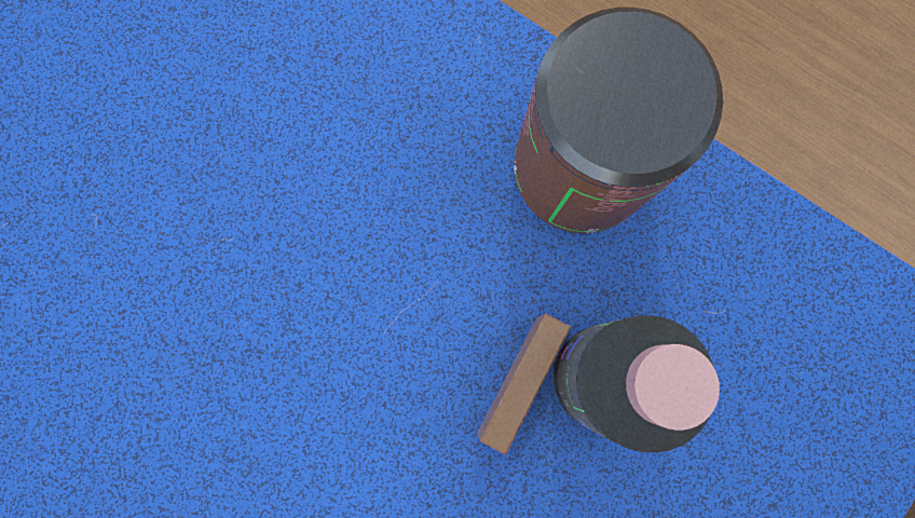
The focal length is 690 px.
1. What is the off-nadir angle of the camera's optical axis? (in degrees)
8
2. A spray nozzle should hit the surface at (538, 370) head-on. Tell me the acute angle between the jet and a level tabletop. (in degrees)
89
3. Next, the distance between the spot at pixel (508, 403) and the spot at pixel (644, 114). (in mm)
143
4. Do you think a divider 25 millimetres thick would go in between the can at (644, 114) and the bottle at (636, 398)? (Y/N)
Y
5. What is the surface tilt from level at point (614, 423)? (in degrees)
58
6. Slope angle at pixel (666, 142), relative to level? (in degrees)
0
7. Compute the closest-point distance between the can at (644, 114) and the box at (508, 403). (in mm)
48
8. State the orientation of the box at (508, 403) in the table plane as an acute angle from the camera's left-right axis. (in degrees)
62
